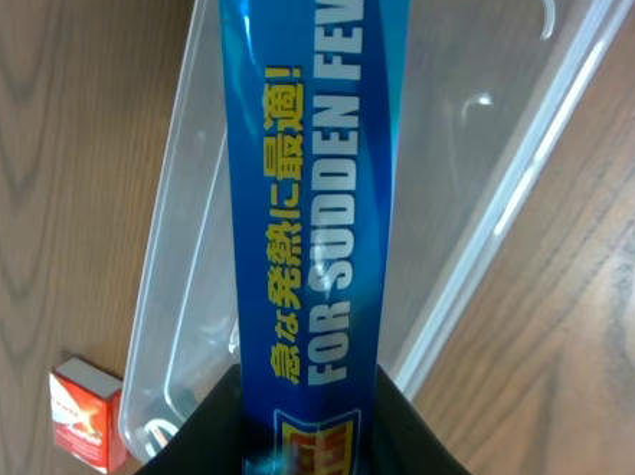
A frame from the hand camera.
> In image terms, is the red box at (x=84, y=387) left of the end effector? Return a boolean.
True
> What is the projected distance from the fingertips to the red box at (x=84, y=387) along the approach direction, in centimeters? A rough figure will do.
23 cm.
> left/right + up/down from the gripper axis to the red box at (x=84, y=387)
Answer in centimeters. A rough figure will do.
19 cm to the left; 22 cm down.
